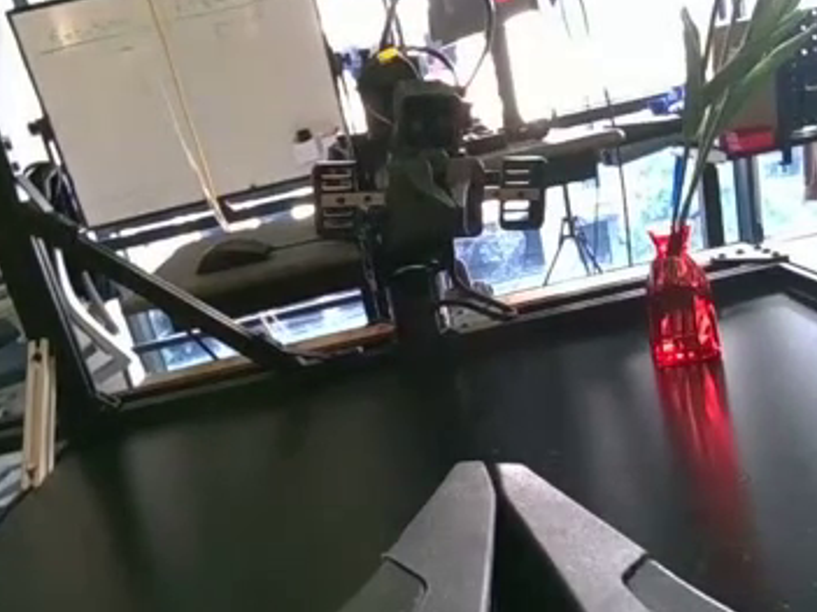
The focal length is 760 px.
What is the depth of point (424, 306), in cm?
75.8
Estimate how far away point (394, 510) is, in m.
0.494
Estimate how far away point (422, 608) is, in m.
0.065
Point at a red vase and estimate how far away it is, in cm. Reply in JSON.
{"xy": [680, 317], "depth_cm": 61.4}
